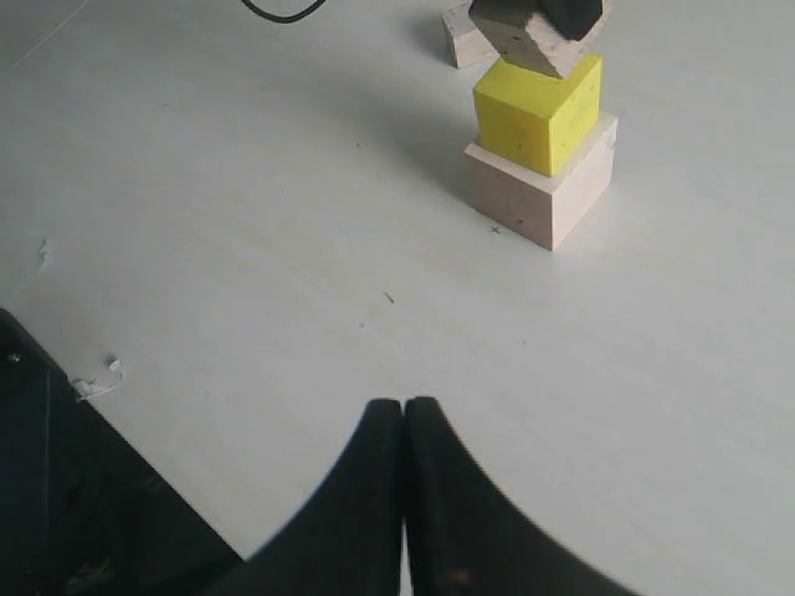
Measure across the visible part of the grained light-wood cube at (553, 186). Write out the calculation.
Physical size ≈ 11.3 cm
Edge pixels: (472, 204), (612, 174)
Size in the image = sqrt((612 - 472)^2 + (204 - 174)^2) = 143 px
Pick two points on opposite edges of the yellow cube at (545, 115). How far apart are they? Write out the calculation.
Physical size ≈ 8.6 cm
Edge pixels: (477, 115), (599, 115)
Size in the image = 599 - 477 = 122 px
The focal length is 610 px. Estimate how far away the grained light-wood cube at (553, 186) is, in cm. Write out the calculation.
Distance from the camera = focal length * physical size / size in the image = 610 * 11.3 / 143 = 48.2 cm
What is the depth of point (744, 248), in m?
0.460
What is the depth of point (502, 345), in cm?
46.5
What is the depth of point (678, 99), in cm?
53.8
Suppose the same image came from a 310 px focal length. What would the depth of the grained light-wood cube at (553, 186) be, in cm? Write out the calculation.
Distance from the camera = focal length * physical size / size in the image = 310 * 11.3 / 143 = 24.5 cm
